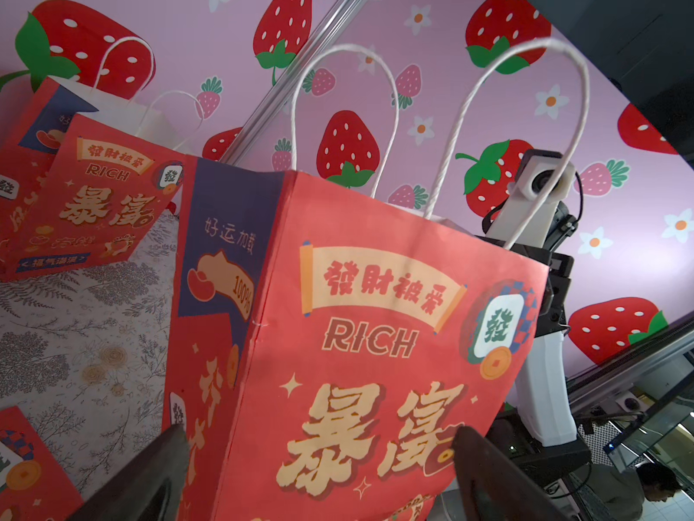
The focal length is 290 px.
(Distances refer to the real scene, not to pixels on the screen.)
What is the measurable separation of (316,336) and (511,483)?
3.21 inches

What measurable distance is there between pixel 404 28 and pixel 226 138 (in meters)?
0.502

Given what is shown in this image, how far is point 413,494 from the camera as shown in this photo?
0.211m

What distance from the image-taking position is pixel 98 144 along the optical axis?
356 mm

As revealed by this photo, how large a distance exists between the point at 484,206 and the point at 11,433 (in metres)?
0.843

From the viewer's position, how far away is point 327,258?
0.400 feet

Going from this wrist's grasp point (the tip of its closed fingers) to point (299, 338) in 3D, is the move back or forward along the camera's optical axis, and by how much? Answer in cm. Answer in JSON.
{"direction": "forward", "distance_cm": 3.3}

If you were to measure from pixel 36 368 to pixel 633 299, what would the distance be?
1.043 metres

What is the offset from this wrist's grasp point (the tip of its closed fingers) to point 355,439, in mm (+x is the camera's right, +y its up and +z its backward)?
(10, -41, -69)

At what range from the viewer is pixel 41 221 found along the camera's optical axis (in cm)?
36.3

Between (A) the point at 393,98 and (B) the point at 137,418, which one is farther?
(A) the point at 393,98

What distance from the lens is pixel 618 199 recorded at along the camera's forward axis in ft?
2.049

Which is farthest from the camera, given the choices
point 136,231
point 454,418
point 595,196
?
point 595,196

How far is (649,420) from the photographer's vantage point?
504 millimetres

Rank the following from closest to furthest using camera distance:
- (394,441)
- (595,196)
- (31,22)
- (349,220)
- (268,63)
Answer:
(349,220) < (394,441) < (31,22) < (595,196) < (268,63)

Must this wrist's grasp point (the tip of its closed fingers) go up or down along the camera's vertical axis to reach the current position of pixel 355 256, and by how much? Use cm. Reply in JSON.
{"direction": "up", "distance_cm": 5.5}

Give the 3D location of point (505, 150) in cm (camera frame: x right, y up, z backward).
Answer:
(34.4, 22.4, -66.7)

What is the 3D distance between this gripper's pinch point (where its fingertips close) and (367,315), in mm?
57

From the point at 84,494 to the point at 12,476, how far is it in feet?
0.238

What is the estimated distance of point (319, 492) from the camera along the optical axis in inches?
6.33

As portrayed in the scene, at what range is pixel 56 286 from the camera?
436 mm

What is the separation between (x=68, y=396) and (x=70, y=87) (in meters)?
0.372

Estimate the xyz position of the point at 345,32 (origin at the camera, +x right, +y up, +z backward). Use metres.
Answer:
(-0.006, 0.522, -0.734)

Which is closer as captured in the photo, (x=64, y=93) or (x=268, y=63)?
(x=64, y=93)

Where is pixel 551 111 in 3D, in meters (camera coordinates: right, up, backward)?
(0.419, 0.287, -0.639)

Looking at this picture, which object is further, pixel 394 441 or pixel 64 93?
pixel 64 93

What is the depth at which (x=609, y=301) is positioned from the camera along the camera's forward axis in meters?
0.649
